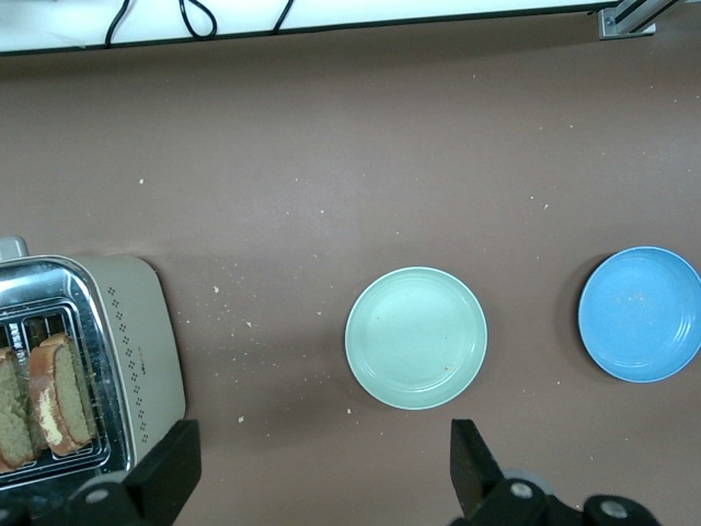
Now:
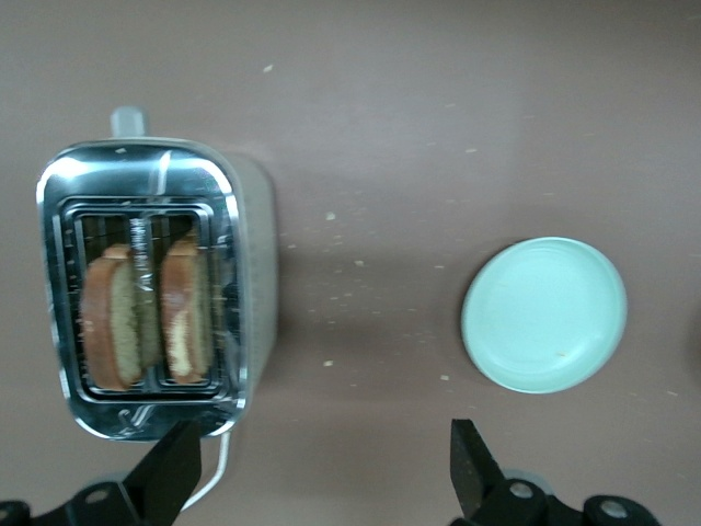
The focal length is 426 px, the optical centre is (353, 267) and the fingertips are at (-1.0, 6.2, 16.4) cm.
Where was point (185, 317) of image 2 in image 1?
[49, 394]
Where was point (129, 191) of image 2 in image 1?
[4, 302]
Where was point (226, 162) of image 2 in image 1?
[79, 266]
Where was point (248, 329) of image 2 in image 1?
[122, 396]
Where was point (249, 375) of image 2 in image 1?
[132, 436]
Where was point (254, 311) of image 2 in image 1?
[132, 380]
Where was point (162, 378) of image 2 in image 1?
[53, 454]
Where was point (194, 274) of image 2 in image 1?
[59, 358]
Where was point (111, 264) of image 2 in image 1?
out of view
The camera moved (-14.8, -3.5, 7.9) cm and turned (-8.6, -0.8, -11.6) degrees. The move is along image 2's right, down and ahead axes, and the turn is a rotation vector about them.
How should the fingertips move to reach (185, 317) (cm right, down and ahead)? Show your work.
Match in image 1: (49, 394)
Lens distortion: small
Without the rotation = (49, 394) rotated by (8.6, 0.8, 11.6) degrees = (52, 266)
Shift in x = 52 - 185 = -133 px
Pixels from centre = 52 - 353 = -301 px
Depth = (focal length * move right - pixels from centre * move ahead) / shift = (426 * (-14.8) - (-301) * 7.9) / (-133) = (-6304.8 - (-2377.9)) / (-133) = -3926.9 / (-133) = 29.5 cm
Right of the camera = (x - centre x) * depth / focal length = (185 - 353) * 29.5 / 426 = -11.6 cm
Down from the camera = (y - centre y) * depth / focal length = (317 - 267) * 29.5 / 426 = 3.5 cm
From the fingertips = (right, down, depth) - fingertips = (-11.6, 3.5, 29.5) - (-1.0, 6.2, 16.4) = (-10.6, -2.7, 13.1) cm
Between the fingers? no
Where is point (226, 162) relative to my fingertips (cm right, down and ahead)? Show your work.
Match in image 1: (79, 266)
Lens distortion: small
Without the rotation = (79, 266) rotated by (8.6, 0.8, 11.6) degrees = (94, 147)
Shift in x = 94 - 226 = -132 px
Pixels from centre = 94 - 353 = -259 px
Depth = (focal length * move right - pixels from centre * move ahead) / shift = (426 * (-14.8) - (-259) * 7.9) / (-132) = (-6304.8 - (-2046.1)) / (-132) = -4258.7 / (-132) = 32.3 cm
Right of the camera = (x - centre x) * depth / focal length = (226 - 353) * 32.3 / 426 = -9.6 cm
Down from the camera = (y - centre y) * depth / focal length = (162 - 267) * 32.3 / 426 = -8.0 cm
From the fingertips = (right, down, depth) - fingertips = (-9.6, -8.0, 32.3) - (-1.0, 6.2, 16.4) = (-8.6, -14.2, 15.9) cm
Between the fingers? no
